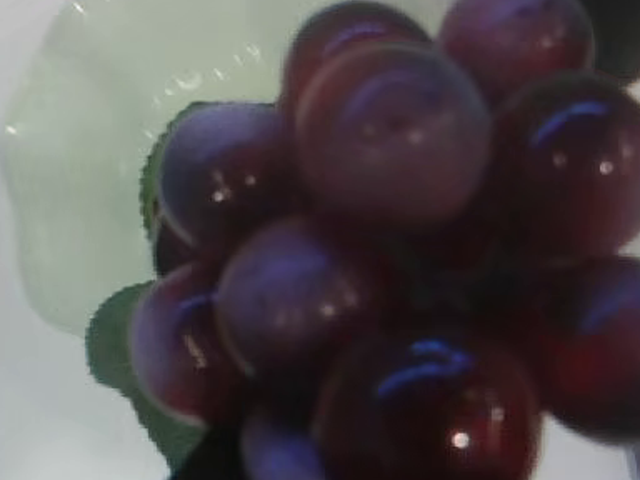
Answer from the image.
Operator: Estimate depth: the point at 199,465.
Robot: About 8.9 cm from the camera.
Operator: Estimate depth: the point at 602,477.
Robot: About 36.0 cm from the camera.
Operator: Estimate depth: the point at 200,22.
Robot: About 39.7 cm from the camera.
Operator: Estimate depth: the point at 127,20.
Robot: About 38.4 cm from the camera.
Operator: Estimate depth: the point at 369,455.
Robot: About 7.2 cm from the camera.
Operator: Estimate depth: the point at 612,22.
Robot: About 33.5 cm from the camera.
